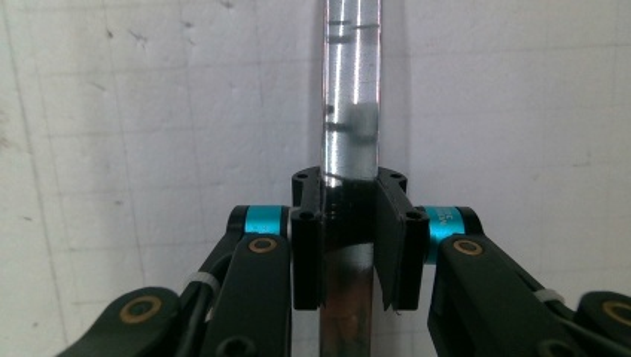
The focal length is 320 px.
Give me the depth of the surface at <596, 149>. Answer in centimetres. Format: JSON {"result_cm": 11.4}
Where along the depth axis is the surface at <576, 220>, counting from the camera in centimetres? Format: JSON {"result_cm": 11.8}
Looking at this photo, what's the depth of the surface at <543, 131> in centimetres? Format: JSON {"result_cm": 11.2}
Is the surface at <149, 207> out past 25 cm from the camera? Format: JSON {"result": false}
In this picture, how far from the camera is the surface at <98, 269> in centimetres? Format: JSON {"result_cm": 11.5}
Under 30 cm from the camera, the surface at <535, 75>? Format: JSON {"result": true}
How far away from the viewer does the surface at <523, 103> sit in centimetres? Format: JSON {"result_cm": 11.1}
